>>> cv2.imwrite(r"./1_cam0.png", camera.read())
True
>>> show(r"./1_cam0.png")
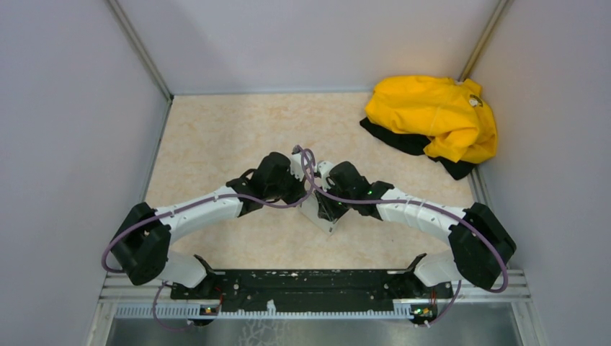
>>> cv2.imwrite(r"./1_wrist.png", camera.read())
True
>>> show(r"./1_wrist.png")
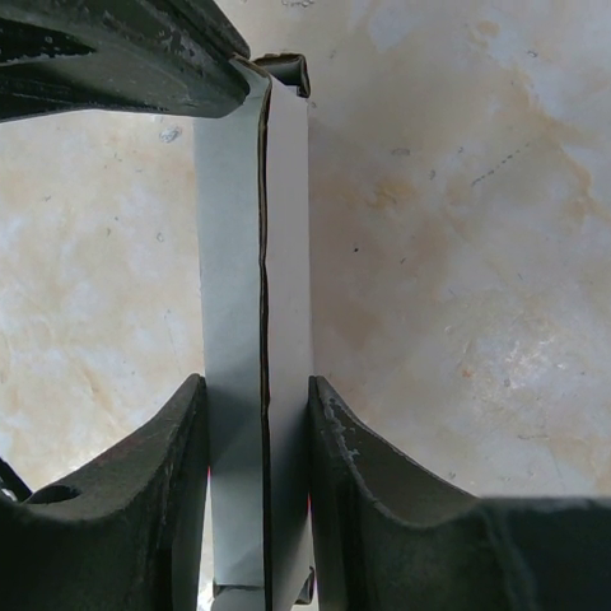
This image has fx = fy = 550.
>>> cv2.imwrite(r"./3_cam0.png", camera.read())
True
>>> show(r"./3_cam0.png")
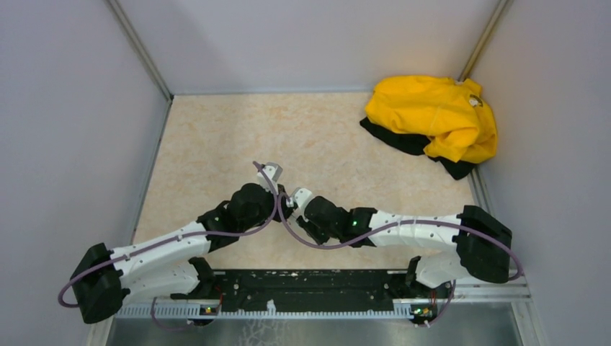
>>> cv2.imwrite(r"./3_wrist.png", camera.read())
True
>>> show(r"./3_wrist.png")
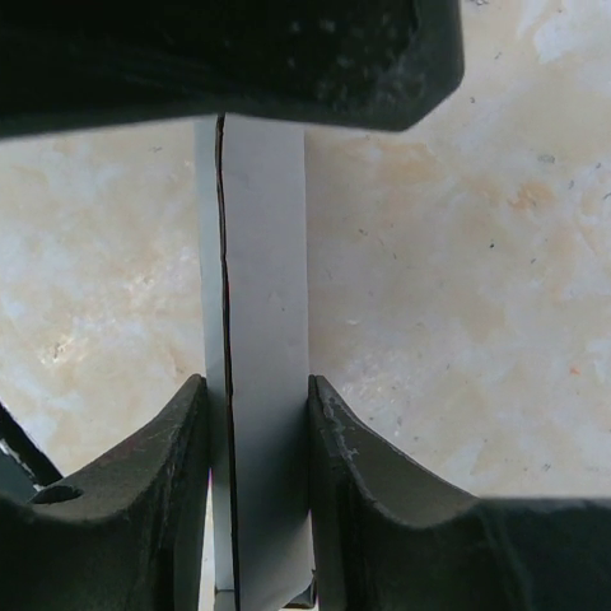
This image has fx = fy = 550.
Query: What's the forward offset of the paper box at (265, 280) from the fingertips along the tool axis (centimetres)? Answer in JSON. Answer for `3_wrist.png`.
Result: {"estimate_cm": 0.8}
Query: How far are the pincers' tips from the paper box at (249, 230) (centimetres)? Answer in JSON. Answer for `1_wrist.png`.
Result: {"estimate_cm": 4.9}
